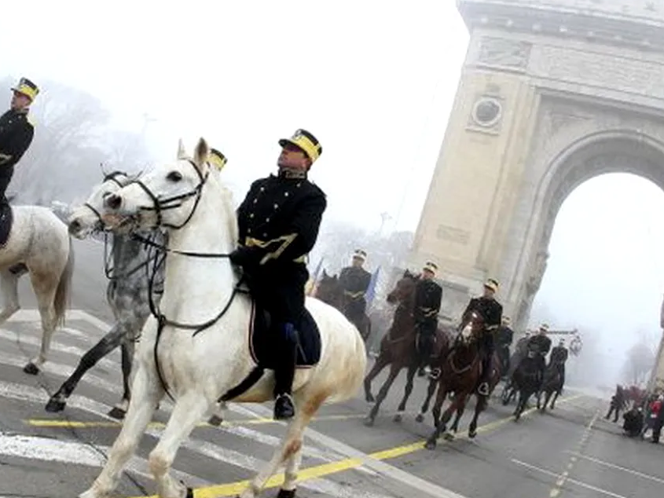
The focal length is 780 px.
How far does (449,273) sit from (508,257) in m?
3.48

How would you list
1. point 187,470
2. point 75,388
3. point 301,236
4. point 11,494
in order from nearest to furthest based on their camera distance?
point 11,494 < point 301,236 < point 187,470 < point 75,388

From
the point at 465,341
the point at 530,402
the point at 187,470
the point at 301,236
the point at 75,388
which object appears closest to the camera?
the point at 301,236

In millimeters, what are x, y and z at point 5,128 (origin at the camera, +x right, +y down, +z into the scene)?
(-3524, -1305, 8211)

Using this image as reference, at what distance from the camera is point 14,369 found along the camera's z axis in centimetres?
835

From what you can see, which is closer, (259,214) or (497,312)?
(259,214)

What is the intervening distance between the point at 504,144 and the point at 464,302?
26.5ft

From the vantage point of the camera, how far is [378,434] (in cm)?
1245

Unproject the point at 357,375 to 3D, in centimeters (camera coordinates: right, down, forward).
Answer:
(23, 114, 699)

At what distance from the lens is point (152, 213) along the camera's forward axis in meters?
4.82

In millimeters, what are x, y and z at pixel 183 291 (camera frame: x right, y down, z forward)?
(-953, 270, 4941)

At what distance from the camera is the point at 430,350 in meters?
15.3

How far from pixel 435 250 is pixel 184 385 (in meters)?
33.6

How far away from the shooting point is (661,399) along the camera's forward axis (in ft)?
104

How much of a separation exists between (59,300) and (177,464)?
11.0 ft

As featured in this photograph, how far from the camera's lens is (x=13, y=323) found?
1179cm

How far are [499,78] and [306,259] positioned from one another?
3510 cm

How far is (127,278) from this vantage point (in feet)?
26.4

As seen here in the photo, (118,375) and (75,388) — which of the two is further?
(118,375)

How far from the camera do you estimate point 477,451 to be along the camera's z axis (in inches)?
547

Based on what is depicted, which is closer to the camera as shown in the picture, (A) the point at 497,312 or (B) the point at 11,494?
(B) the point at 11,494

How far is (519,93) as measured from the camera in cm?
3855

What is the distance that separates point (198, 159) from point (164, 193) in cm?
37
